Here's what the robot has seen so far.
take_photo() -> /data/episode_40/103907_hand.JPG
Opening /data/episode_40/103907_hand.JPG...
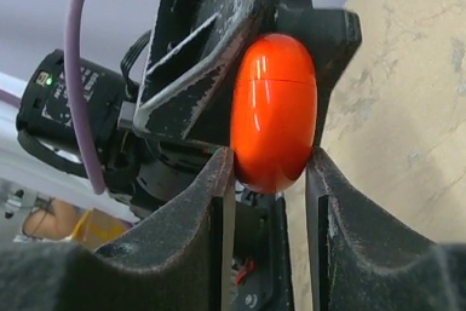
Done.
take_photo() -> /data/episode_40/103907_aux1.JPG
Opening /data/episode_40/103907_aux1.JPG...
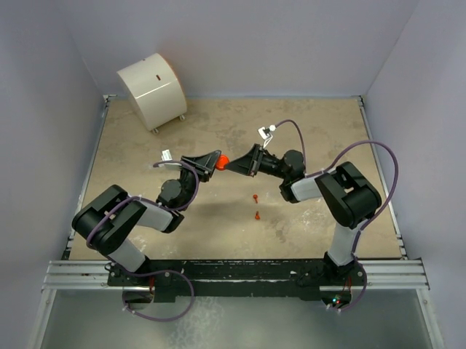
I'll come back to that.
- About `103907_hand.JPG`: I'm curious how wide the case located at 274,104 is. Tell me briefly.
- Around 0.025 meters, I'd say.
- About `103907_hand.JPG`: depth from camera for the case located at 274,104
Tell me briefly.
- Looks like 0.128 meters.
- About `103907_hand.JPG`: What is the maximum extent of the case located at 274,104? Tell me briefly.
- close to 0.046 meters
